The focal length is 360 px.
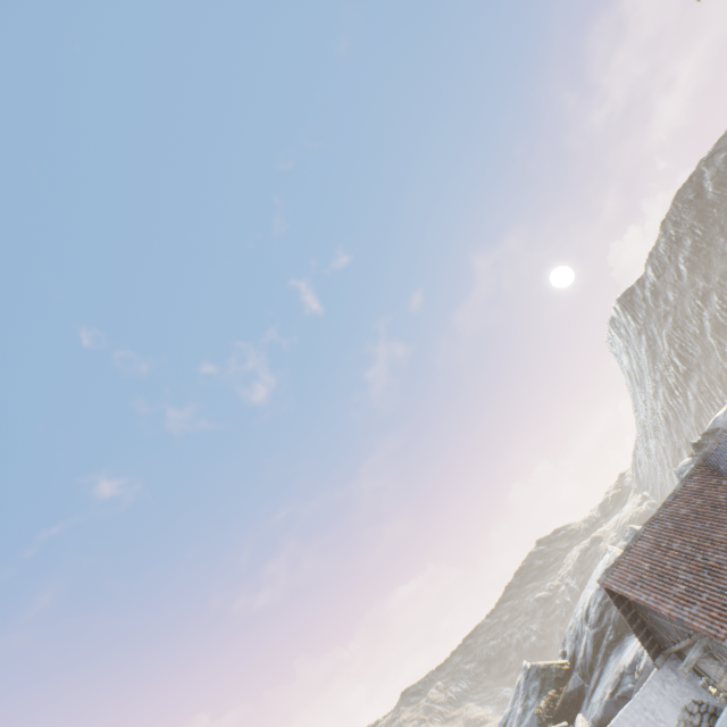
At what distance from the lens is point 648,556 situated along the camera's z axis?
47.9 feet

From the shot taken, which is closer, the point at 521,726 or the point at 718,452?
the point at 718,452

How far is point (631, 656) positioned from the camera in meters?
21.6

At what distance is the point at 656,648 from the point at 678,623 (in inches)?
118

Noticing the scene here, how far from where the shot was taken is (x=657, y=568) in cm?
1389

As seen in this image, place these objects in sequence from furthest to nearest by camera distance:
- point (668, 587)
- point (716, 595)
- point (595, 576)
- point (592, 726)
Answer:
point (595, 576)
point (592, 726)
point (668, 587)
point (716, 595)

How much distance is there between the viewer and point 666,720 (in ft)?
46.7

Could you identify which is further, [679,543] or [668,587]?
[679,543]

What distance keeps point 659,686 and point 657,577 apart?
17.8 feet

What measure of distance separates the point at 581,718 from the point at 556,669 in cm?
684

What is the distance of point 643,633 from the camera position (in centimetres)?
1496

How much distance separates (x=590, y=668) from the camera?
26.0 m

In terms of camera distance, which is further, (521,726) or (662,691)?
(521,726)

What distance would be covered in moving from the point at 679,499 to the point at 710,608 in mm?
5618

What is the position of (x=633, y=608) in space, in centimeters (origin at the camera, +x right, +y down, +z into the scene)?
(1114, 1011, 1502)

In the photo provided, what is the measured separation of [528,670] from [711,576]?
920 inches

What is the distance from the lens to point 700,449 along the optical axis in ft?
97.1

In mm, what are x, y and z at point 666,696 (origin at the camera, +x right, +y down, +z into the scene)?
(12154, 13385, 14594)

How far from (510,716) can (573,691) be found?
623 centimetres

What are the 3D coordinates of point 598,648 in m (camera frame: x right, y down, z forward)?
(16.86, 20.45, 26.12)

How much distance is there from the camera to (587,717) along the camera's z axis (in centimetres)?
2302

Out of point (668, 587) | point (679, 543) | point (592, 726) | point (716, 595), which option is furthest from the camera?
point (592, 726)

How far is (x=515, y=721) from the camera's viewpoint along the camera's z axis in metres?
25.8
